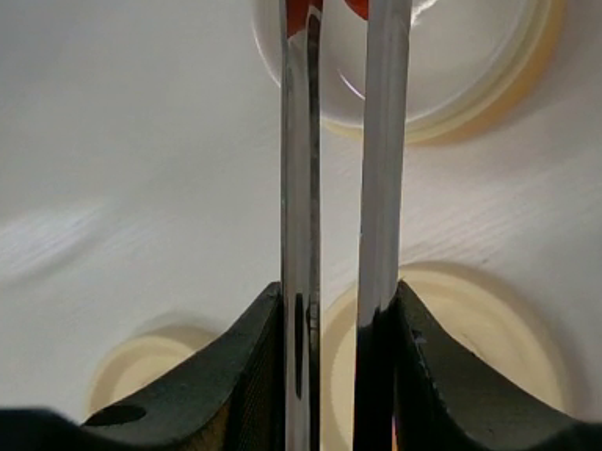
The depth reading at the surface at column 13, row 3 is 0.398m.
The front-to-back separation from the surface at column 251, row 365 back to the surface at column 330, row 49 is 0.174m.
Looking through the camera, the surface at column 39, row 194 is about 0.391m away.
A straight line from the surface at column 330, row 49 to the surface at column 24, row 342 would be 0.276m long.
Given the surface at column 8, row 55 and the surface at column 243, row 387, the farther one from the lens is the surface at column 8, row 55.
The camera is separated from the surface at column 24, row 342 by 0.404m.
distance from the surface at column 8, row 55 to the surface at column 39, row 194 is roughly 0.093m
